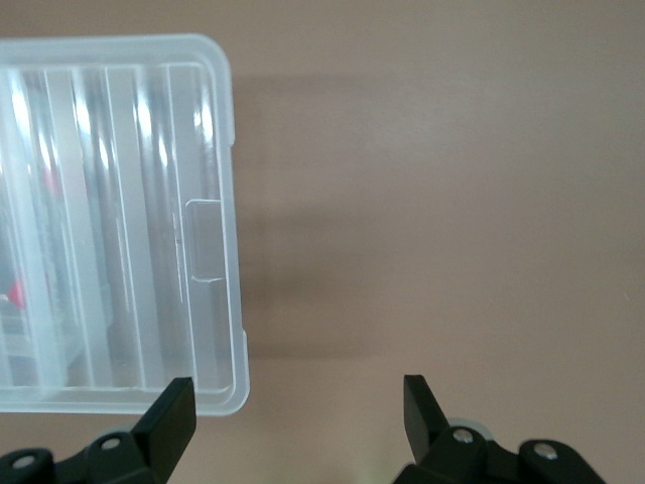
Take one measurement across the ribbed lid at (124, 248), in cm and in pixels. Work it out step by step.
True size ~ 39.6 cm
Opposite edges: (124, 36), (124, 412)
Apparent size = 412 - 36 = 376 px
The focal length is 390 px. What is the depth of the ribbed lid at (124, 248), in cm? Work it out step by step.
Depth = focal length * true size / apparent size = 390 * 39.6 / 376 = 41.1 cm
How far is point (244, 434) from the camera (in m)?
0.647
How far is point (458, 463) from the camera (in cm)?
9.5
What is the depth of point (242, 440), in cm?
65.0
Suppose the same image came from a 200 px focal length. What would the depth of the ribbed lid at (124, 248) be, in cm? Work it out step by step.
Depth = focal length * true size / apparent size = 200 * 39.6 / 376 = 21.1 cm
